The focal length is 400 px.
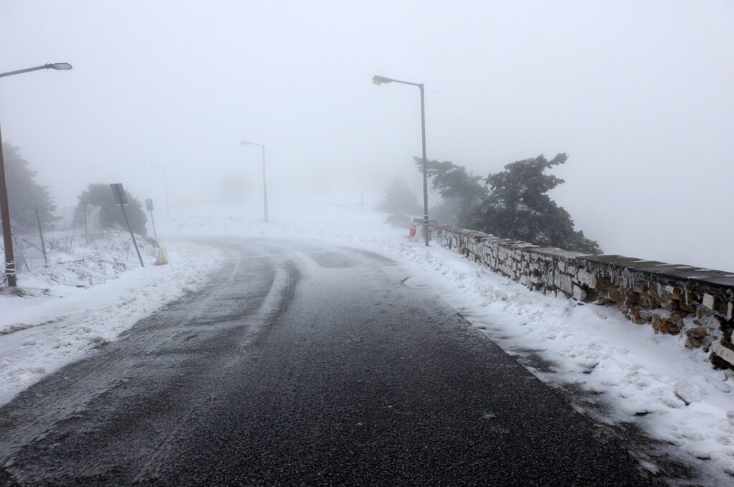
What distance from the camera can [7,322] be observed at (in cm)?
657

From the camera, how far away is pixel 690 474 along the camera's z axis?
241cm

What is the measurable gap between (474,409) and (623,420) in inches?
43.4

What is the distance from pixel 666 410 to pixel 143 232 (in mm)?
30377

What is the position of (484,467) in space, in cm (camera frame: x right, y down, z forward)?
(73, 140, 248)

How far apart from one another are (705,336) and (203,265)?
43.2 feet

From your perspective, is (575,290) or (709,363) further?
(575,290)

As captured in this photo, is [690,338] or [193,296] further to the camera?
[193,296]

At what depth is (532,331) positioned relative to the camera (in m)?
5.30

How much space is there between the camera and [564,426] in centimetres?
295

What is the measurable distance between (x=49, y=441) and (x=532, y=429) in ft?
11.8

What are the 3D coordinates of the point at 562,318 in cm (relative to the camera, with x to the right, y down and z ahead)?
(277, 106, 566)

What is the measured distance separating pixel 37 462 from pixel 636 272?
588 cm

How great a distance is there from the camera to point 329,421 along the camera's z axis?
311 centimetres

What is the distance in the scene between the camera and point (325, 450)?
2.71 metres

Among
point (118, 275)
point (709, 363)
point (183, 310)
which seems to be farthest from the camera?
point (118, 275)

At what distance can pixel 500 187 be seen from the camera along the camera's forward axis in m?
20.3

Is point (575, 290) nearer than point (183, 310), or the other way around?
point (575, 290)

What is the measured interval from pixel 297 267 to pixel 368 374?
336 inches

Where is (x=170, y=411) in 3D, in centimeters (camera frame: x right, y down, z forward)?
(-167, 143, 341)

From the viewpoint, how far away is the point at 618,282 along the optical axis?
5.07 m

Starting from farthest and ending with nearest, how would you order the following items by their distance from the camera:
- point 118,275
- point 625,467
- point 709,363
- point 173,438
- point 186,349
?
point 118,275 → point 186,349 → point 709,363 → point 173,438 → point 625,467

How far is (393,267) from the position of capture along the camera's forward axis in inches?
465
